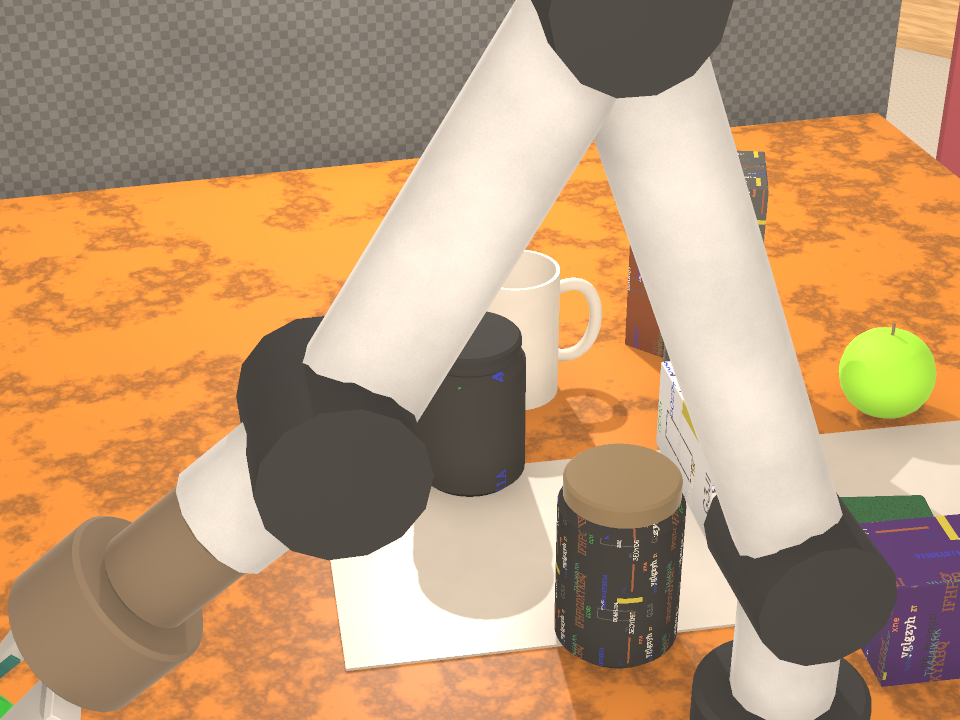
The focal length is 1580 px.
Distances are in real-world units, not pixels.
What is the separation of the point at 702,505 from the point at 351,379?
18.42 inches

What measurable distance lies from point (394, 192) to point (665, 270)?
895mm

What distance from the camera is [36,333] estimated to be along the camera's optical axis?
1349 millimetres

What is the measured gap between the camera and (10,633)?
0.809 meters

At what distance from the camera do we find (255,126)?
161.4 cm

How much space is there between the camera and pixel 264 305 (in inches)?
54.77

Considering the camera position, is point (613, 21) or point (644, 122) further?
point (644, 122)

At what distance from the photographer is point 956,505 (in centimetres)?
112.3

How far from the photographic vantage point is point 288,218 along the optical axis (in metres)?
1.547

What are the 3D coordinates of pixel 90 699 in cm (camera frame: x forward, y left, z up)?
(74.0, 18.3, -16.0)

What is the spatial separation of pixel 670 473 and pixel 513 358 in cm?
18.8

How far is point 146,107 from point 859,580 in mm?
992

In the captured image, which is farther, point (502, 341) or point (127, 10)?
point (127, 10)

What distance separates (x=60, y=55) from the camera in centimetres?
153.1

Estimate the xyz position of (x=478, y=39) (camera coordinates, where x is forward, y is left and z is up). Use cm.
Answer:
(162.5, 0.2, 33.1)

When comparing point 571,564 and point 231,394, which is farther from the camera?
point 231,394

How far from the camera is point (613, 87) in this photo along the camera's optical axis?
0.655 m
